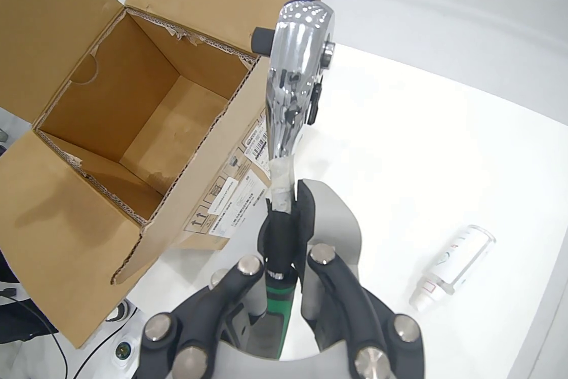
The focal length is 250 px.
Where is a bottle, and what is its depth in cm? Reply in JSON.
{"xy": [452, 268], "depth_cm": 30.7}
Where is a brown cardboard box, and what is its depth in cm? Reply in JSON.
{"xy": [141, 99], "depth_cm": 46.0}
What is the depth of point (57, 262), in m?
0.24
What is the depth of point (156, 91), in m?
0.48
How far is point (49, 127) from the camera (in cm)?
35.3
